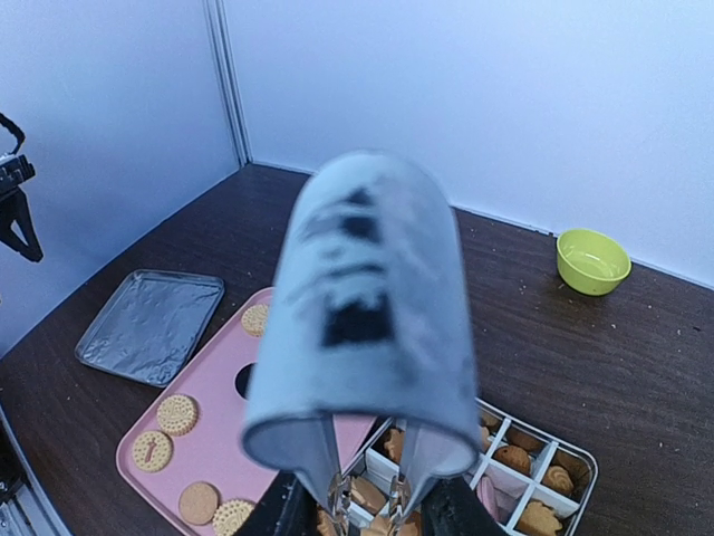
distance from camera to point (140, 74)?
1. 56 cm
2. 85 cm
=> 1
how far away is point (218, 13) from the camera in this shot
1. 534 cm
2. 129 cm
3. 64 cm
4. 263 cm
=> 3
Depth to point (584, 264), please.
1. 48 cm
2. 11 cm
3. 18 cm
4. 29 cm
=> 1
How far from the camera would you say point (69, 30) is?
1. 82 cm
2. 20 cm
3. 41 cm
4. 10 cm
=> 3
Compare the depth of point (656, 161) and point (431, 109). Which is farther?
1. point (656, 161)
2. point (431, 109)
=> 2
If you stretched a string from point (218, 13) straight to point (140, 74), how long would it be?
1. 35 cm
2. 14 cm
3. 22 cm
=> 3
